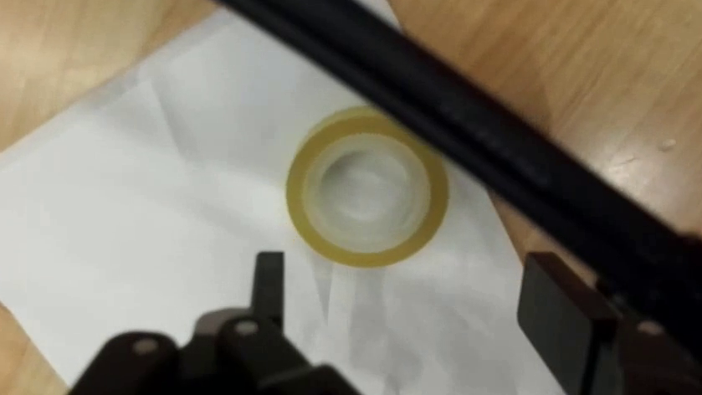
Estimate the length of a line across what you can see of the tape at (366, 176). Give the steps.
Actual size ≈ 4.8 cm
Edges: (300, 145), (428, 241)
Size in the image = √((428 − 300)² + (241 − 145)²) = 160 px
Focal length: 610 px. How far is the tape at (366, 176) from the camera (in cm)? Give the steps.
Depth = focal length × actual size / size in the image = 610 × 4.8 / 160 = 18.3 cm
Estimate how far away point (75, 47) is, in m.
0.185
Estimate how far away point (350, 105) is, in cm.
18.1
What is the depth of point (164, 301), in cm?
21.4
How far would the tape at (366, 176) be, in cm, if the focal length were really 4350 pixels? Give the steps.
Depth = focal length × actual size / size in the image = 4350 × 4.8 / 160 = 130.5 cm
